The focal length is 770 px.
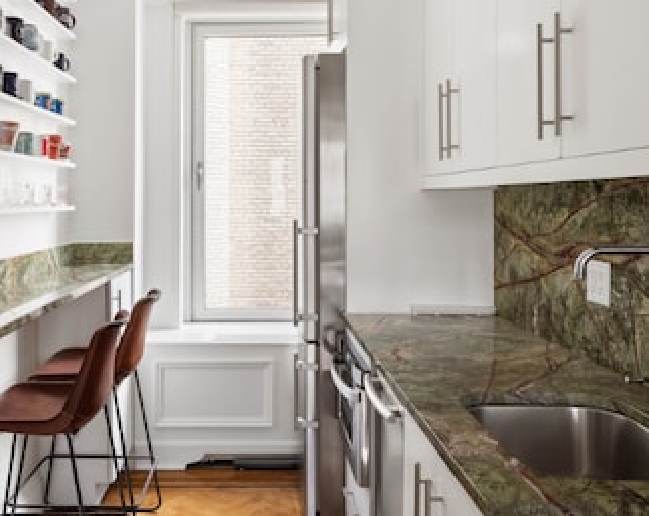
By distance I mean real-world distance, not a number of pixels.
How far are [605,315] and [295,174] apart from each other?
2284 millimetres

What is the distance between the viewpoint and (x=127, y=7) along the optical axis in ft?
12.0

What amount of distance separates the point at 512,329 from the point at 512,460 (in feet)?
4.74

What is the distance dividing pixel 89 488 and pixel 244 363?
935mm

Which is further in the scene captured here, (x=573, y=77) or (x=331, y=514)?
(x=331, y=514)

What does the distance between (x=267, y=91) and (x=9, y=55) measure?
1552 mm

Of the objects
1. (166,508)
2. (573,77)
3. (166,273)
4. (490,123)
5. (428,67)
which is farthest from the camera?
(166,273)

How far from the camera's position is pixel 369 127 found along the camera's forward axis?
297cm

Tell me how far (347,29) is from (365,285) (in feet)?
3.27

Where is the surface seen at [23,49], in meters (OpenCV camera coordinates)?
(-1.15, -0.80, 2.79)

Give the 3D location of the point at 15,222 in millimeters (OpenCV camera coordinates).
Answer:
(-1251, -142, 3002)

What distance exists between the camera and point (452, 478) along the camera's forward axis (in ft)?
4.72

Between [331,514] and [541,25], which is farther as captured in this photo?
[331,514]

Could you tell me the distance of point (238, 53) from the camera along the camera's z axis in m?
4.11

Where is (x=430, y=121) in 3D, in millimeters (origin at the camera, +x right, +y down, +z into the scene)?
(384, -505, 2839)

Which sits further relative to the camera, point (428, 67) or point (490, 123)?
point (428, 67)

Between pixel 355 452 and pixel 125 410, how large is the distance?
1.59m

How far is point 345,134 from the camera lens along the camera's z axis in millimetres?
2978

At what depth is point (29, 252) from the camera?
3145mm

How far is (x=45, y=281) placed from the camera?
319cm

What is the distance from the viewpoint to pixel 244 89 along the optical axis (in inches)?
162

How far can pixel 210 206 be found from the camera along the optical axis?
13.7ft

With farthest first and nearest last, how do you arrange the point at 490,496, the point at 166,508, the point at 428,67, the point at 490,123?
1. the point at 166,508
2. the point at 428,67
3. the point at 490,123
4. the point at 490,496
